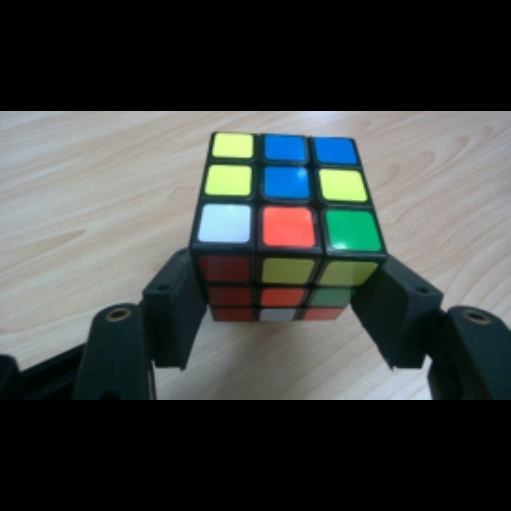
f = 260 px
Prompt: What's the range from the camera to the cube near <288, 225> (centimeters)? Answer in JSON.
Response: {"value_cm": 8.0}

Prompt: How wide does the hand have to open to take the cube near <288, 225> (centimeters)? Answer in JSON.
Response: {"value_cm": 5.7}

